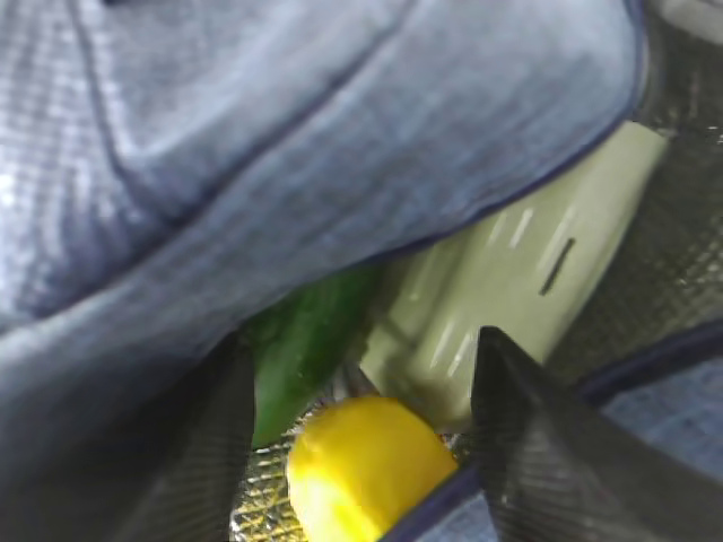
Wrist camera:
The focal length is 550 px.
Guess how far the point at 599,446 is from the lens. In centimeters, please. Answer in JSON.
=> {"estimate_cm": 8}
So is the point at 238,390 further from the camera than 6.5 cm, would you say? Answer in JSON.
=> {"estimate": true}
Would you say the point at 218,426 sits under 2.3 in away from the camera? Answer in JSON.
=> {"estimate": false}
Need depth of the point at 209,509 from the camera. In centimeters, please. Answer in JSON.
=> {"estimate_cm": 9}
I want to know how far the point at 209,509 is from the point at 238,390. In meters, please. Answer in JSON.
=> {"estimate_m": 0.02}
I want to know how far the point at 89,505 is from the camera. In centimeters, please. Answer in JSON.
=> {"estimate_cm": 6}
